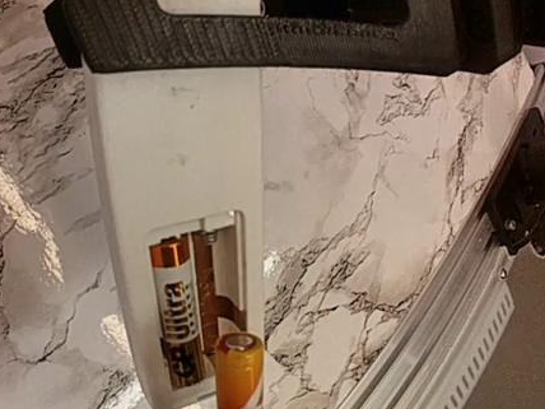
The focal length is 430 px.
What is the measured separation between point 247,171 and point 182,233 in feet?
0.064

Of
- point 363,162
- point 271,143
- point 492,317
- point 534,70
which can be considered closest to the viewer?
point 271,143

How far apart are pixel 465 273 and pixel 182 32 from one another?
0.337 metres

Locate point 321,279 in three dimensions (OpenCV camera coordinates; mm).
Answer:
(30, 45, 258)

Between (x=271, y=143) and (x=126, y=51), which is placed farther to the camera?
(x=271, y=143)

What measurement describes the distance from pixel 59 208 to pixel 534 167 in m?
0.423

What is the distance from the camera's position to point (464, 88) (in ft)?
1.229

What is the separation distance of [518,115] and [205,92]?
1.555 ft

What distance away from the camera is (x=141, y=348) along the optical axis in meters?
0.096

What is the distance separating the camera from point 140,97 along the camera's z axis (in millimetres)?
77

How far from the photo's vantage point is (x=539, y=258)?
428mm

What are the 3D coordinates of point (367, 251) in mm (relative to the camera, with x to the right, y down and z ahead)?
(63, 31, 280)

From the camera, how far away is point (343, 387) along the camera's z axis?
25.9 centimetres

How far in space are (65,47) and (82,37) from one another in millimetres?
19

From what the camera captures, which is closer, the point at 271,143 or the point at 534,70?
the point at 271,143

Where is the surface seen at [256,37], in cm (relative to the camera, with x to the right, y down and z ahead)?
(-0.3, -3.0, 7.4)

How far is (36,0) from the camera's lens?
0.182 m

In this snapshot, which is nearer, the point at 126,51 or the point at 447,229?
the point at 126,51

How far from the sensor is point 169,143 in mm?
83

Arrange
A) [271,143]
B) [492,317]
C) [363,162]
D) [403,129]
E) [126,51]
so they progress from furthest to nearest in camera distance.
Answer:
[492,317]
[403,129]
[363,162]
[271,143]
[126,51]

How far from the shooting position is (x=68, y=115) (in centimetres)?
18.8

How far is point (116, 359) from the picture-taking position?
0.188 meters

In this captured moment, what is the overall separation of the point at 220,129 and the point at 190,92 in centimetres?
1.0
